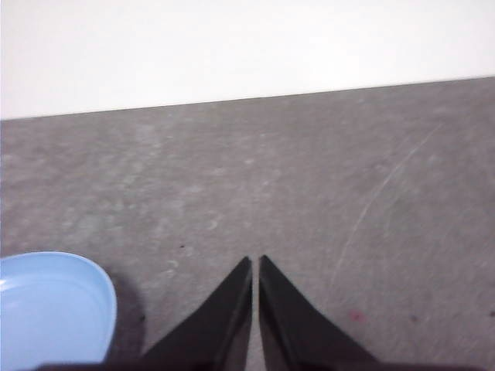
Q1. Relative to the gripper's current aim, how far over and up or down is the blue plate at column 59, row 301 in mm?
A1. 161 mm to the left; 123 mm down

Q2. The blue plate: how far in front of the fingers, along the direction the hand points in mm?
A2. 131 mm

